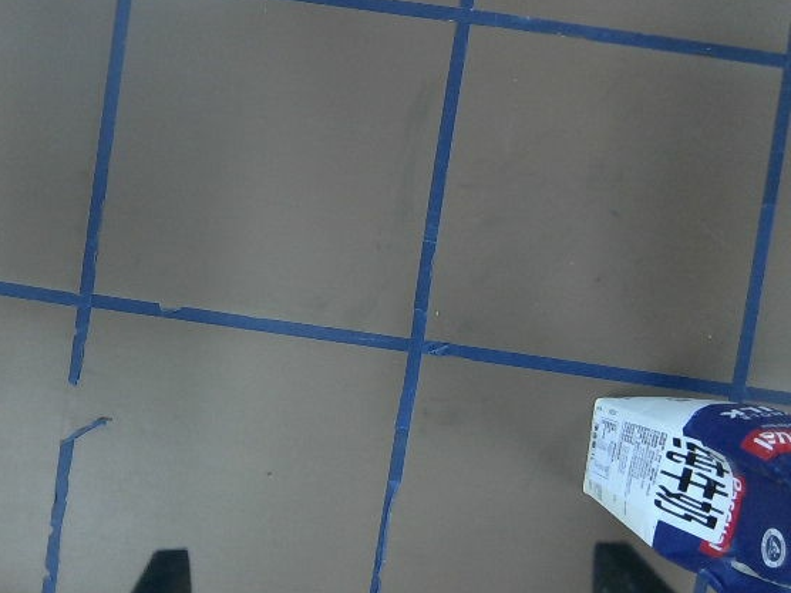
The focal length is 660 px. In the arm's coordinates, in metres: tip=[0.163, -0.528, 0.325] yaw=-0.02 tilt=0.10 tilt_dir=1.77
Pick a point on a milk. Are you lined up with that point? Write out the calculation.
Milk: pixel (699, 485)
Where the gripper would land: (367, 402)
Error right in the picture ≈ 0.180 m
Error up in the picture ≈ -0.033 m
Picture right, in the arm's axes = (cos(yaw), sin(yaw)) = (cos(-0.02), sin(-0.02)) = (1.000, -0.020)
Picture up, in the arm's axes = (-sin(yaw), cos(yaw)) = (0.020, 1.000)
Move = error right × picture right + error up × picture up = 0.180 × (1.000, -0.020) + (-0.033) × (0.020, 1.000) = (0.179, -0.037) m
Target = tip + move = (0.163, -0.528) + (0.179, -0.037) = (0.342, -0.565) m
Length of the move = √(0.179² + (-0.037)²) = 0.183 m
Lined up (within 0.02 m)? 0.183 ≥ 0.02, so no
